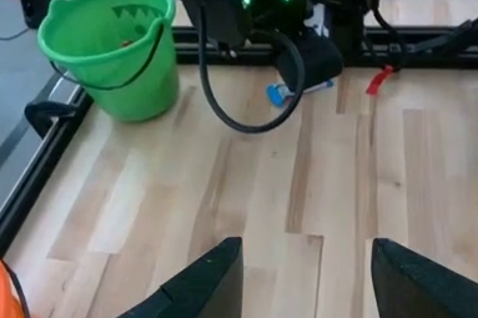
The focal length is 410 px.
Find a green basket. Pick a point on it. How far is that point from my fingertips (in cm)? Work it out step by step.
Where the fingertips would meet: at (309, 255), depth ~ 11.0 cm
Green basket: at (106, 26), depth ~ 55.9 cm
Forward = object depth - fingertip depth = 55.9 - 11.0 = 44.9 cm
Right of the fingertips ~ -24.0 cm
Down from the fingertips ~ -23.9 cm
Total distance = sqrt(forward**2 + right**2 + down**2) = sqrt(44.9**2 + (-24.0)**2 + (-23.9)**2) = 56.2 cm
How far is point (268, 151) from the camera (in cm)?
51.0
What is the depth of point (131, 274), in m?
0.429
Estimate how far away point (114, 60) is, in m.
0.448
